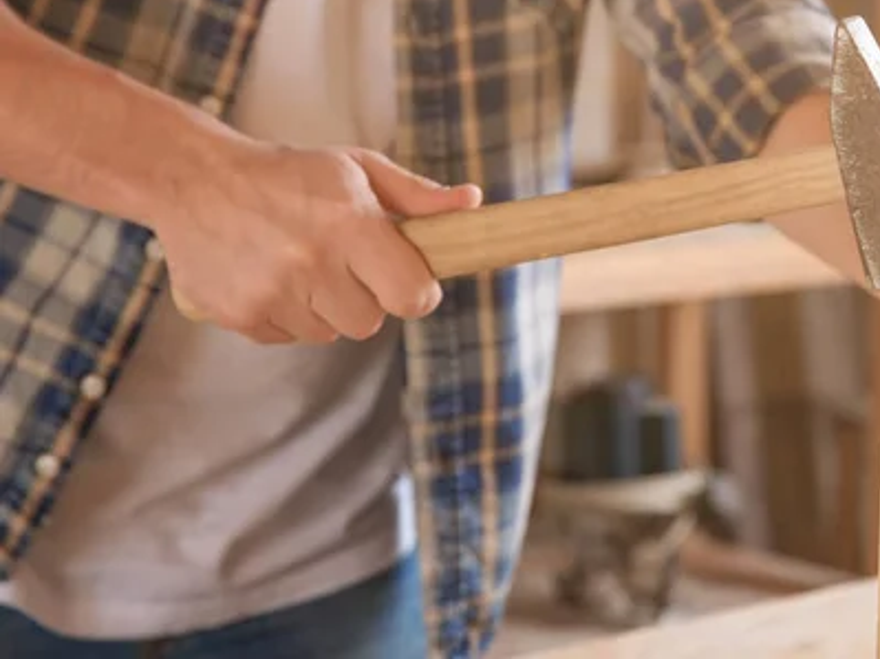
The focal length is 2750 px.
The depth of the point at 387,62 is 1323 mm.
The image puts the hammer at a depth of 1104 mm.
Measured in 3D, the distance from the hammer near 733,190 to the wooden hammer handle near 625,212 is 47 mm.
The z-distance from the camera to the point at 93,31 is 1257 mm.
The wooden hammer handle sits 1120 mm from the camera.
